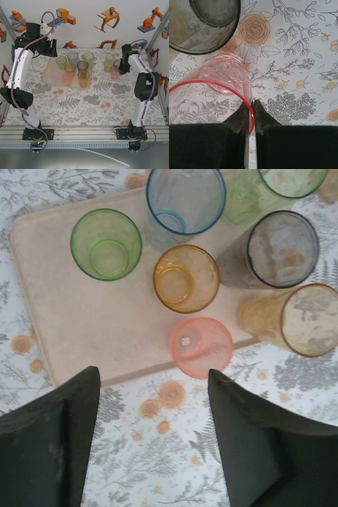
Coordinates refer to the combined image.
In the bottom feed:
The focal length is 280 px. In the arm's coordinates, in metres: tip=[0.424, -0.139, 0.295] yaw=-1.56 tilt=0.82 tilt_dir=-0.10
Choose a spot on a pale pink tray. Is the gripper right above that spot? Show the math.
Pale pink tray: pixel (72, 320)
Going straight down, the gripper lands at: (135, 341)
Error right in the picture ≈ -0.094 m
Error up in the picture ≈ 0.032 m
Picture right, in the arm's axes = (cos(yaw), sin(yaw)) = (cos(-1.56), sin(-1.56)) = (0.011, -1.000)
Picture up, in the arm's axes = (-sin(yaw), cos(yaw)) = (1.000, 0.011)
Move = error right × picture right + error up × picture up = -0.094 × (0.011, -1.000) + 0.032 × (1.000, 0.011) = (0.031, 0.094) m
Goal = tip + move = (0.424, -0.139) + (0.031, 0.094) = (0.455, -0.045) m
Length of the move = √(0.031² + 0.094²) = 0.099 m
Lined up (within 0.02 m)? 0.099 ≥ 0.02, so no
